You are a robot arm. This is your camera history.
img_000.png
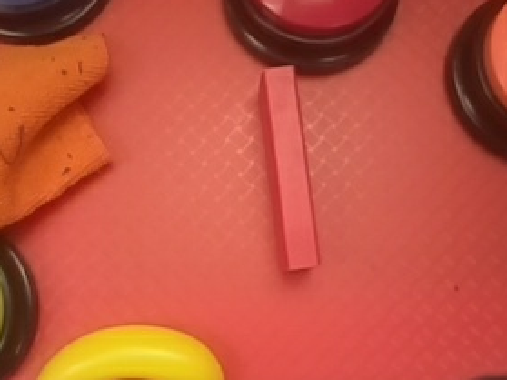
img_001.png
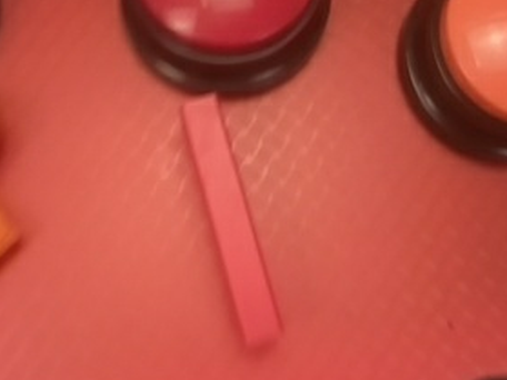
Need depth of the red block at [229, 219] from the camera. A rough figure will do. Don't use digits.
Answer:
two hundred forty-five millimetres
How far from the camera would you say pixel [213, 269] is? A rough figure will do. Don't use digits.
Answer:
two hundred fifty-eight millimetres
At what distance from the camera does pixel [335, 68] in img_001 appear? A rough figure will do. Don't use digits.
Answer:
two hundred seventy-seven millimetres
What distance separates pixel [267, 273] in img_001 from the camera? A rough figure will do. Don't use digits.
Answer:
two hundred forty-nine millimetres
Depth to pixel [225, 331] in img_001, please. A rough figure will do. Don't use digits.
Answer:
two hundred fifty-three millimetres
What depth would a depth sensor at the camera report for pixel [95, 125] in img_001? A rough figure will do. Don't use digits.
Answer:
two hundred sixty-seven millimetres
